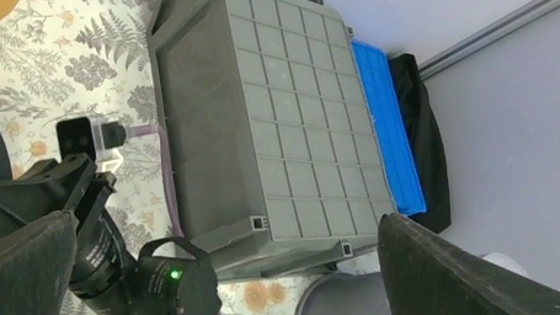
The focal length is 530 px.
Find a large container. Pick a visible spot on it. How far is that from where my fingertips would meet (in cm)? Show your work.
Where the fingertips would meet: at (227, 220), depth ≈ 14.9 cm
Large container: at (284, 199), depth ≈ 63.1 cm
Ahead = object depth - fingertip depth = 63.1 - 14.9 = 48.2 cm
Right of the fingertips ≈ 6.1 cm
Down from the fingertips ≈ 3.7 cm
Total distance = √(ahead² + right² + down²) = √(48.2² + 6.1² + 3.7²) = 48.7 cm
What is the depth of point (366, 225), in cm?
70.8
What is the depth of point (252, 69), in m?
0.682
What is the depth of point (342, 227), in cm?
67.7
